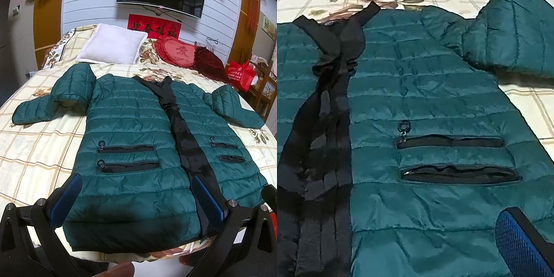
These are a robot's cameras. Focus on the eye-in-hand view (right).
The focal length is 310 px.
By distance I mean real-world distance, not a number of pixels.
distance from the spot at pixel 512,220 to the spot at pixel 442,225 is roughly 0.131 metres
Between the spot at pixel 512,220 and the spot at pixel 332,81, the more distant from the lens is the spot at pixel 332,81.
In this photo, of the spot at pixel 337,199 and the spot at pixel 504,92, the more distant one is the spot at pixel 504,92.
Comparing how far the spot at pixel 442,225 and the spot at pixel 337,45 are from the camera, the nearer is the spot at pixel 442,225.
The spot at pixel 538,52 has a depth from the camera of 0.394 metres.
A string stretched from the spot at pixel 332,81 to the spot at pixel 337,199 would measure 0.187 metres.
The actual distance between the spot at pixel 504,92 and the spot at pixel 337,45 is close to 0.249 metres.
